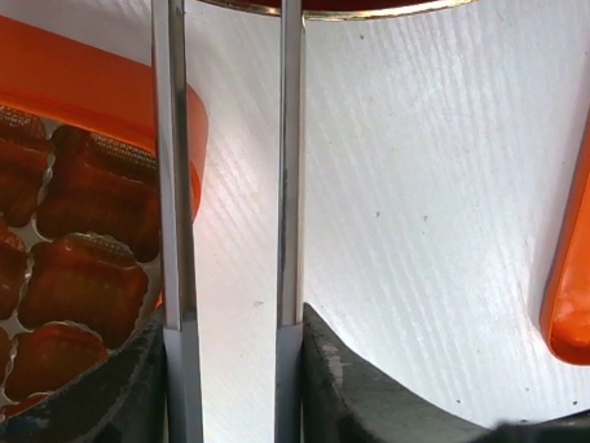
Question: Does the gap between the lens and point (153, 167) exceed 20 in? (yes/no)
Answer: no

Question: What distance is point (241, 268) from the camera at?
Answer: 25.2 cm

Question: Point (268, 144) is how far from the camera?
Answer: 22.2 cm

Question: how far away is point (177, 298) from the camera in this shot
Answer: 11.4 cm

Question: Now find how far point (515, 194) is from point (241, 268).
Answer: 12.1 cm

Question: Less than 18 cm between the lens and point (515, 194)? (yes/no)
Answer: no

